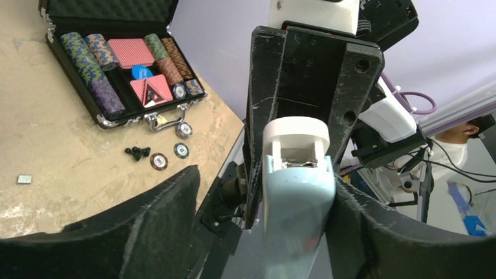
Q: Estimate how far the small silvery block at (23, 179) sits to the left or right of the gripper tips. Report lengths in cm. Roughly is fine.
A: Left: 36 centimeters
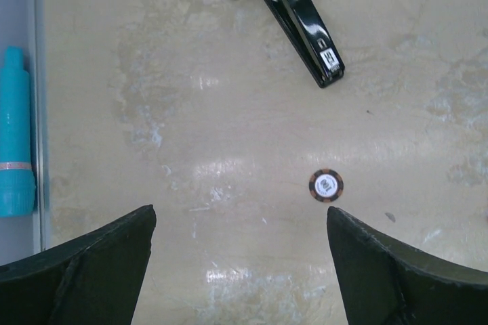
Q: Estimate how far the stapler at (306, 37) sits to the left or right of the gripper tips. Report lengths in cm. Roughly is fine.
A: Right: 6 centimeters
